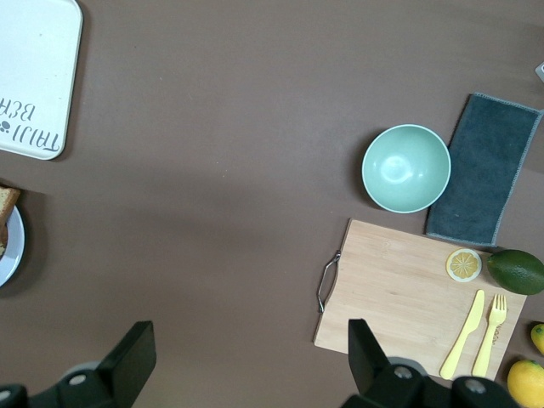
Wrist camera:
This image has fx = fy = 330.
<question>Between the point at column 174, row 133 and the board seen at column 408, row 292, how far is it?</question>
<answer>About 480 millimetres, straight-line.</answer>
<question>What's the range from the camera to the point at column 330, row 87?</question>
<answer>It's 529 millimetres away.</answer>
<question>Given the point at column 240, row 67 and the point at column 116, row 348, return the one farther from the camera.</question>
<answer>The point at column 240, row 67, I'd say.</answer>
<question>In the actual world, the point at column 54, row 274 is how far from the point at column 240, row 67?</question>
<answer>Around 491 millimetres, point to point.</answer>
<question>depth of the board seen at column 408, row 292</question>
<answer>Around 562 millimetres.</answer>
